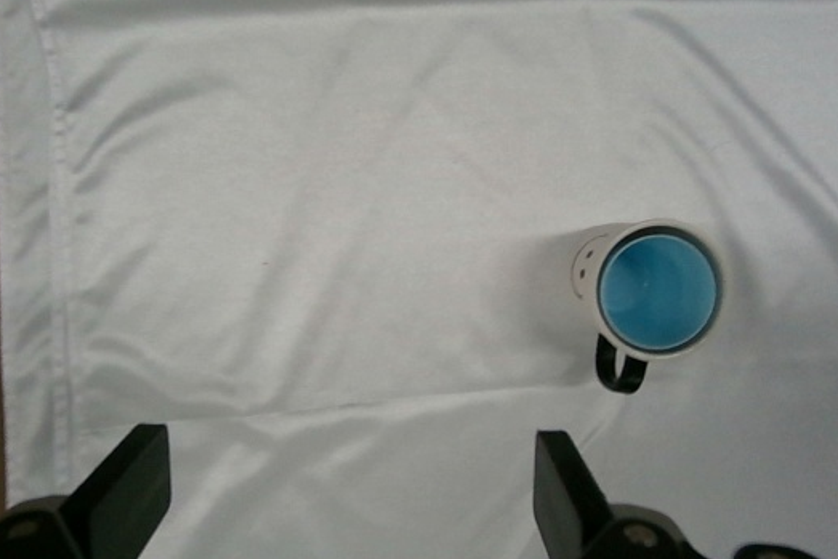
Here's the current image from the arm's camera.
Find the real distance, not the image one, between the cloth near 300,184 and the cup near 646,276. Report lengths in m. ~0.281 m.
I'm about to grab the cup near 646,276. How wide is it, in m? ~0.089 m.
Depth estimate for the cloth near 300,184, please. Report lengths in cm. ~49.6 cm.
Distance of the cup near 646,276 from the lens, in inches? ~19.0 in.
